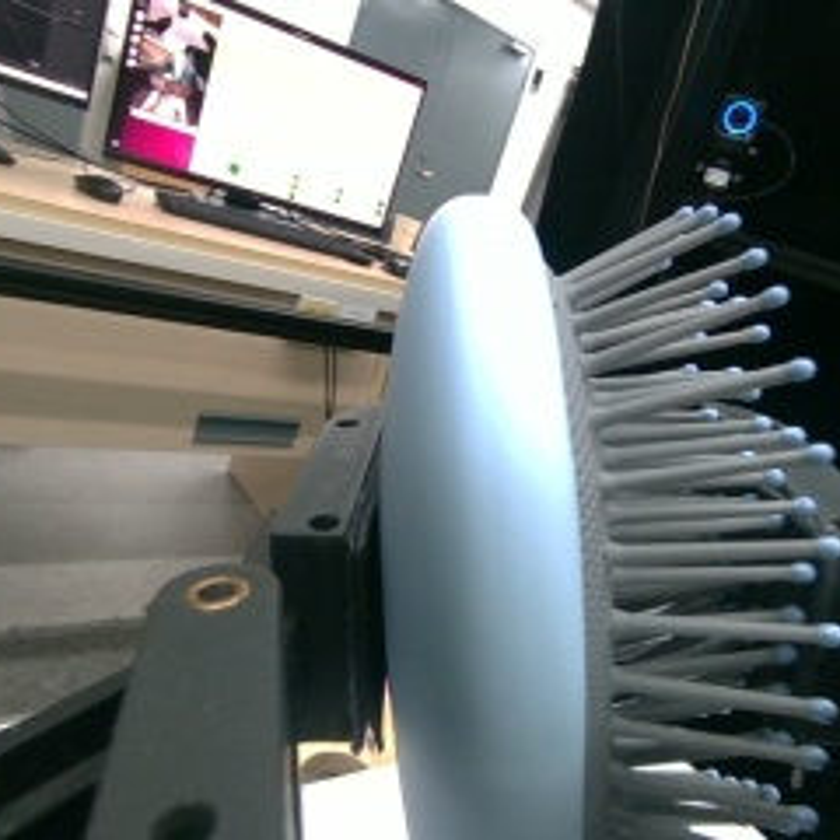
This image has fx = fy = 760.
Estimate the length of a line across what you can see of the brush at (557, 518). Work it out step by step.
True size ≈ 4.7 cm
Edge pixels: (383, 518), (803, 518)
Size in the image = 803 - 383 = 420 px
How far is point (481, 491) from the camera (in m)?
0.071
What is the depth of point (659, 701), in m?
0.080
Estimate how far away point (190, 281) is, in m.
1.256
